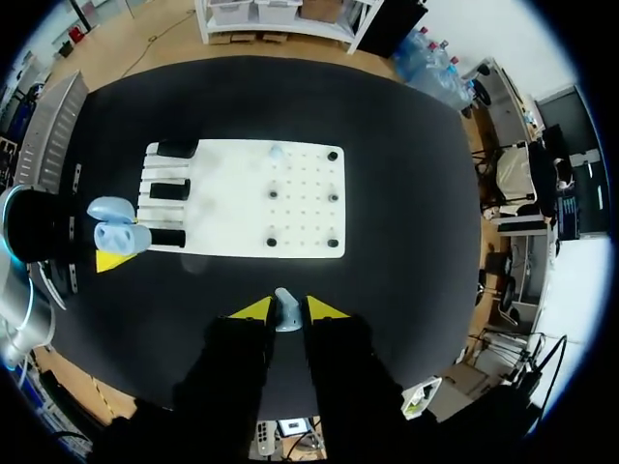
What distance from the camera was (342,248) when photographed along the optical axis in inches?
10.72

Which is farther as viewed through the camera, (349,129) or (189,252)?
(349,129)

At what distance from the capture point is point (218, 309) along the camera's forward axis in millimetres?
248

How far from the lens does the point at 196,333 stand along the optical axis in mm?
241

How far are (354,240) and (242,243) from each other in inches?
6.01

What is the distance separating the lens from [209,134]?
0.255 meters

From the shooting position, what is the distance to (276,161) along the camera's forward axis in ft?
0.863

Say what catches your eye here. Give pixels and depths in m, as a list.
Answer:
- earbud [284, 310]: 0.099 m

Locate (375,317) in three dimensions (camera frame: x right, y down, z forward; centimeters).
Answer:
(12.4, 14.6, 28.3)

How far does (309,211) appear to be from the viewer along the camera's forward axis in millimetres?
267

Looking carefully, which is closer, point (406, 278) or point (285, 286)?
point (285, 286)

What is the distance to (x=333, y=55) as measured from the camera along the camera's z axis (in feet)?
3.678

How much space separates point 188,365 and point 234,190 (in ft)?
0.931

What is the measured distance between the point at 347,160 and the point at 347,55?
152.6cm

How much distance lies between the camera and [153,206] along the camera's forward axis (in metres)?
0.232

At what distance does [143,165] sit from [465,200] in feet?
1.978

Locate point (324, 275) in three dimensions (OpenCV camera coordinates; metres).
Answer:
(0.038, 0.068, 0.273)

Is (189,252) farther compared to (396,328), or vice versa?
(396,328)
